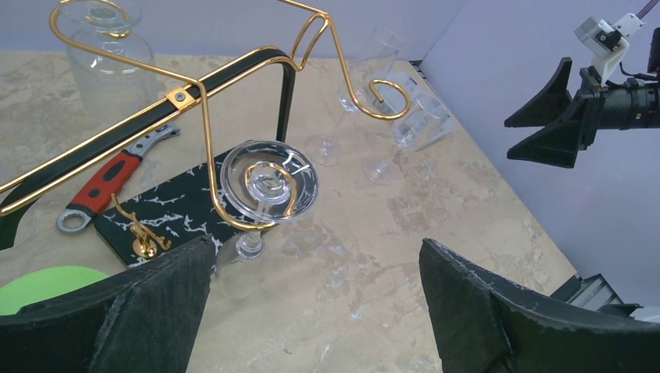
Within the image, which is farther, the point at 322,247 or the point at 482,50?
the point at 482,50

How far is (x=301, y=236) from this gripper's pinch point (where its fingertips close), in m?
0.371

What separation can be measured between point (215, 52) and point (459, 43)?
659 mm

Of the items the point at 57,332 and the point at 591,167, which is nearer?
the point at 57,332

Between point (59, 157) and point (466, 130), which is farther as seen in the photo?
point (466, 130)

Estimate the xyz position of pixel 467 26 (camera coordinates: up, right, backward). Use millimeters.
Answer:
(445, 360, -903)

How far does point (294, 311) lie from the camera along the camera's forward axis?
0.444 metres

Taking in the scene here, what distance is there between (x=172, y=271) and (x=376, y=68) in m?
0.853

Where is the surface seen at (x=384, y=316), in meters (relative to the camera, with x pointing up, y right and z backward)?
(-0.187, 0.072, -0.491)

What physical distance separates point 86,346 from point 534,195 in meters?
0.949

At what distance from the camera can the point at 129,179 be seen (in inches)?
17.91

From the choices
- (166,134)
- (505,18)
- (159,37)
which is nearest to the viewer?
(166,134)

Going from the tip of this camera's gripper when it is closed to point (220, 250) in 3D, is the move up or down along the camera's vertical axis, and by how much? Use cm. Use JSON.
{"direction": "down", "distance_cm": 5.4}

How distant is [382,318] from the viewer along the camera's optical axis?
488mm

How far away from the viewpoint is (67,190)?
0.415 meters

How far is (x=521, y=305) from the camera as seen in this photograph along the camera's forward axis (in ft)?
0.253

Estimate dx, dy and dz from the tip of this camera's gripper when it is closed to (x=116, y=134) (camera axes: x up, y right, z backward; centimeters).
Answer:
(6.2, -14.5, -8.3)

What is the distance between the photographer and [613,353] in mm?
48

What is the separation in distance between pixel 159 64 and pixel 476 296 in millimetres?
673

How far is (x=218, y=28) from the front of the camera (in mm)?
636

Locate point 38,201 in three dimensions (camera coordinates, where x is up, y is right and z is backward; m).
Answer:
(-0.015, -0.356, -0.397)

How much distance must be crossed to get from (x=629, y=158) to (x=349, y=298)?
0.649 metres

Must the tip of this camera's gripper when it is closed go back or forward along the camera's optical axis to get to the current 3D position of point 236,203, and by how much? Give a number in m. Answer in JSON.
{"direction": "forward", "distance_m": 0.066}

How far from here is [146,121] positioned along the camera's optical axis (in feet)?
0.789

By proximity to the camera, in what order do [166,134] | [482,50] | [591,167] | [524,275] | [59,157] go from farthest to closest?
[482,50] → [591,167] → [524,275] → [166,134] → [59,157]

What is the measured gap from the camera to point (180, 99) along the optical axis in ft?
0.825

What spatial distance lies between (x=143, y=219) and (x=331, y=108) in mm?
439
